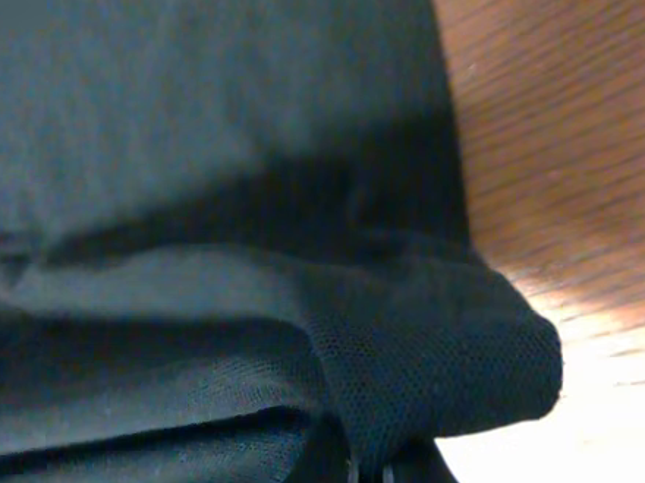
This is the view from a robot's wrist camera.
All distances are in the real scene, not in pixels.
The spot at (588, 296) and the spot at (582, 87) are 6 centimetres apart.
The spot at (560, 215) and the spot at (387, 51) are 7 centimetres apart.
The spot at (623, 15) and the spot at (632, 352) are 9 centimetres apart.
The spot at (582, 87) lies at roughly 12 centimetres from the camera.
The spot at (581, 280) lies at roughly 13 centimetres from the camera.
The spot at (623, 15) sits 11 centimetres from the camera.
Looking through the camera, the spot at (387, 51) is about 14 centimetres away.
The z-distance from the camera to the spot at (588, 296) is 12 centimetres.
